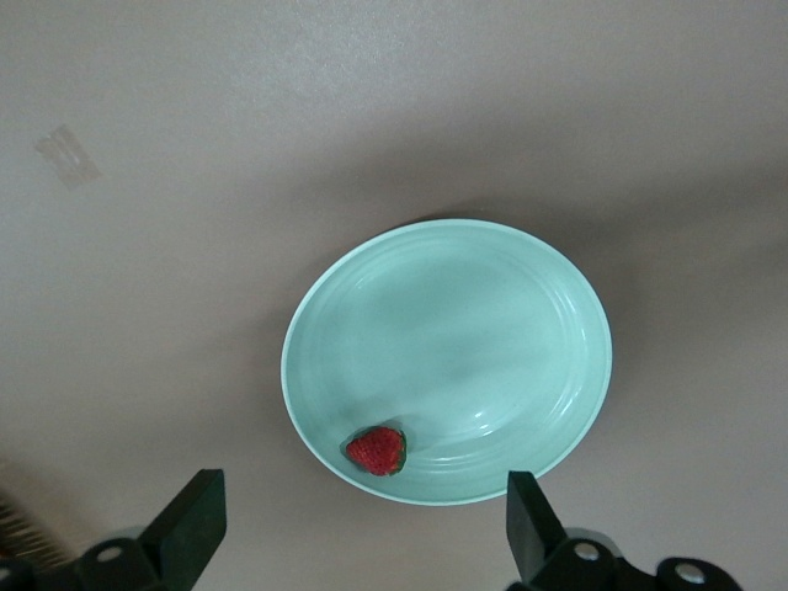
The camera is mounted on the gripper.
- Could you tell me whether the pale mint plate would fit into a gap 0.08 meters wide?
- Nope.
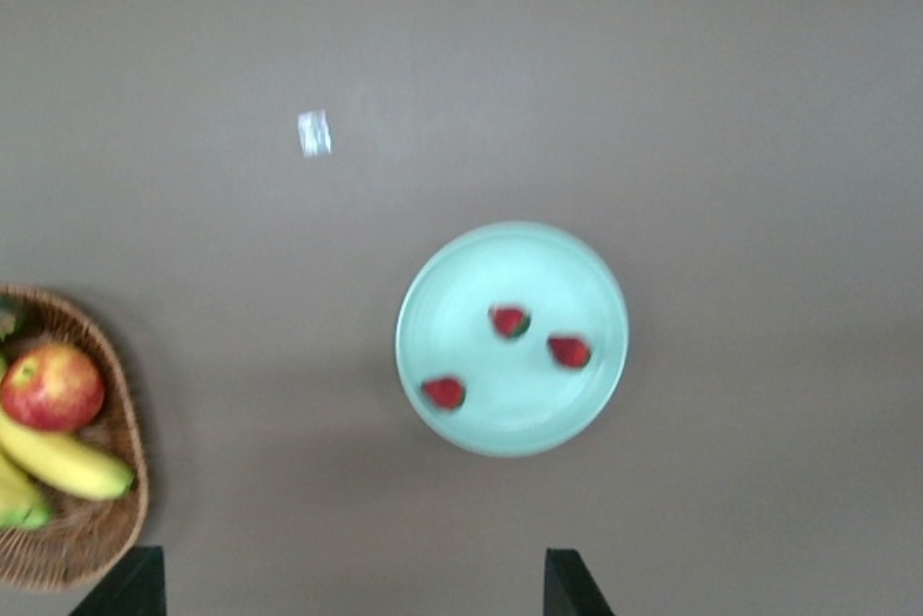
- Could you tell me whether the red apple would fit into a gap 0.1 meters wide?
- Yep.
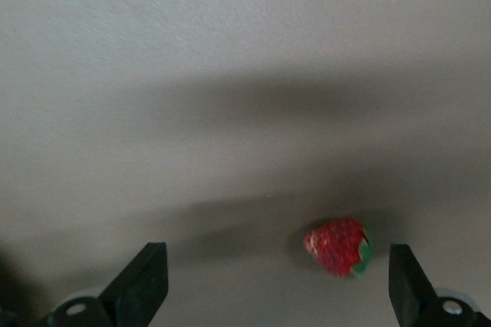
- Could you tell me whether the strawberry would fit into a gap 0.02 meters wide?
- Nope.
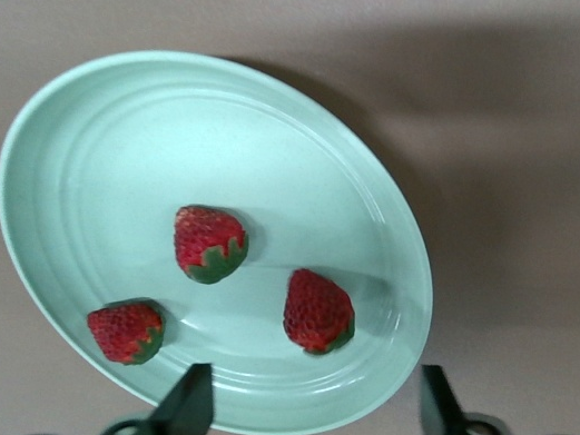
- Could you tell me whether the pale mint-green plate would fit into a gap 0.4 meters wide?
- Yep.
